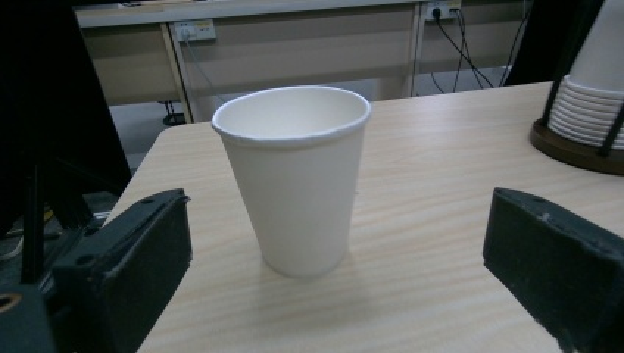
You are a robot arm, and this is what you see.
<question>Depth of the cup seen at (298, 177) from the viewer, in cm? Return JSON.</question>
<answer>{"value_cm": 13.7}</answer>
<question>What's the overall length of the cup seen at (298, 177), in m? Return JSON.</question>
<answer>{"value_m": 0.102}</answer>
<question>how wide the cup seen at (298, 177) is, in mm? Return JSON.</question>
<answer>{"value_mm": 60}</answer>
